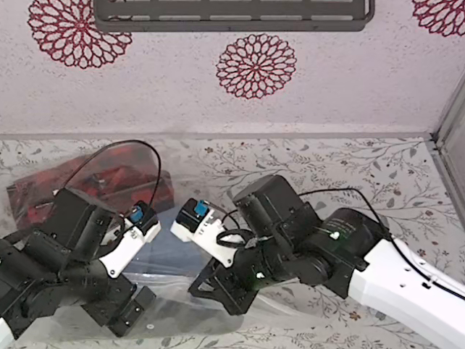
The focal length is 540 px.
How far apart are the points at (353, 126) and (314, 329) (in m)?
0.545
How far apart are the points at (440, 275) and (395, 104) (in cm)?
81.9
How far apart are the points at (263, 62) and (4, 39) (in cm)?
53.3
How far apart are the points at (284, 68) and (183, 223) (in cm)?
60.9
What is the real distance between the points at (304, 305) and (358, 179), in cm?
34.5
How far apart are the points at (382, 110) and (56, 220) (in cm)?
94.7
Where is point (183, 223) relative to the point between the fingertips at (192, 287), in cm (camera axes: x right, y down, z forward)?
-1.5, -9.5, -8.0
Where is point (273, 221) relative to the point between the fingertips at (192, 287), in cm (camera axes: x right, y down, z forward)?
8.3, -10.1, -15.6
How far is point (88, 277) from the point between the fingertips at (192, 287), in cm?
20.4
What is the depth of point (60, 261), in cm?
53.6
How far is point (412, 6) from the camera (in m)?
1.038
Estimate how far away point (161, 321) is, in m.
0.802
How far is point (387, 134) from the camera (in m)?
1.267
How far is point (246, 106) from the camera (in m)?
1.229
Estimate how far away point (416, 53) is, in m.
1.121
